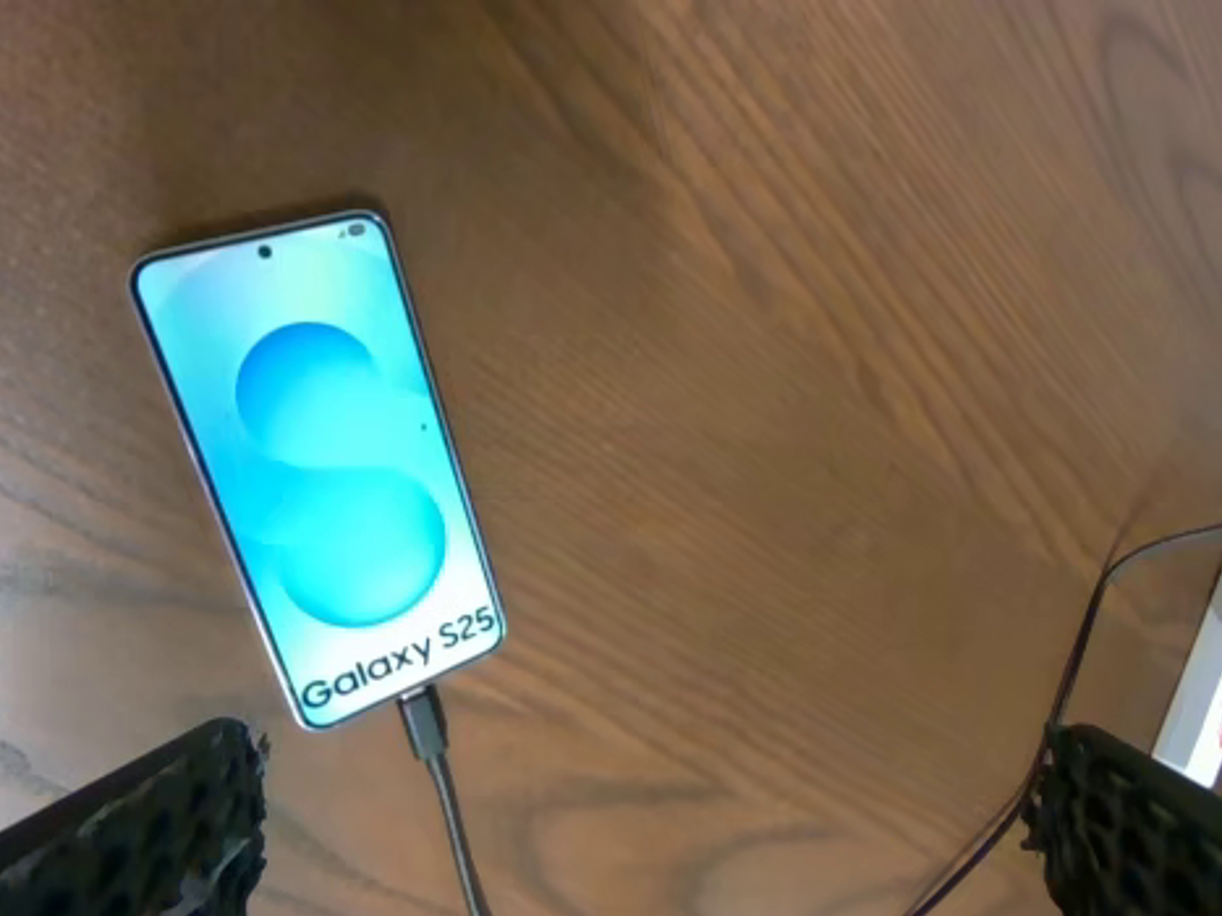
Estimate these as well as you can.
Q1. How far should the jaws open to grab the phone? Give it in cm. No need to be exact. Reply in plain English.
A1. In reality, the phone is 7 cm wide.

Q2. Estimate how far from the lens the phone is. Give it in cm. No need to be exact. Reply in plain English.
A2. The estimated depth of the phone from the camera is 23 cm.

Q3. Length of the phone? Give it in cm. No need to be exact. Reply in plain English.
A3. The overall length of the phone works out to 14 cm.

